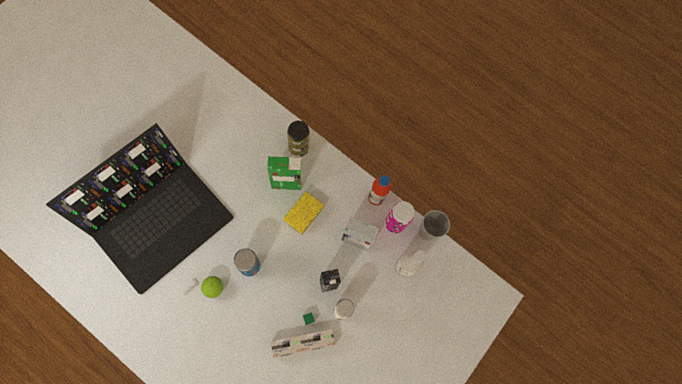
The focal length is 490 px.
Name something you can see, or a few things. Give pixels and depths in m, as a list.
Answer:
- bottle (409,264): 1.373 m
- laptop (144,209): 1.520 m
- can (343,309): 1.355 m

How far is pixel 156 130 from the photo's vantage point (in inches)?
54.80

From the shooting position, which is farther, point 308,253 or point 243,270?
point 308,253

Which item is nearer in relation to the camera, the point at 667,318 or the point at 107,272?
the point at 107,272

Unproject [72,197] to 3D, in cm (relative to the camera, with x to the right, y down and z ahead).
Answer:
(-73.2, 1.6, 133.6)

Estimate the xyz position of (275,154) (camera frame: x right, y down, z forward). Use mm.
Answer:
(-215, -124, 1616)

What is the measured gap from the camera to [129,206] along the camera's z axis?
151.3 cm

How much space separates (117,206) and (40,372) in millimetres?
1145

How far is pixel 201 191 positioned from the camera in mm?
1550

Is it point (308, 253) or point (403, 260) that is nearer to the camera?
point (403, 260)

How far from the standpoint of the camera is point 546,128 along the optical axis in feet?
8.602

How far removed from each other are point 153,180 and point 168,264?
0.263 m

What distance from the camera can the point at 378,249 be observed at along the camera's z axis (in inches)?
60.94

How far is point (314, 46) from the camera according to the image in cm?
266.9

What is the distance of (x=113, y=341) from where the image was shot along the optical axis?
1.415 meters

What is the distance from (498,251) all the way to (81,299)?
1.814 metres

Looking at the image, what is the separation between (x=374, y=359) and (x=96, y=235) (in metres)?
0.919

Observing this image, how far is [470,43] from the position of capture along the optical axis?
9.005 ft
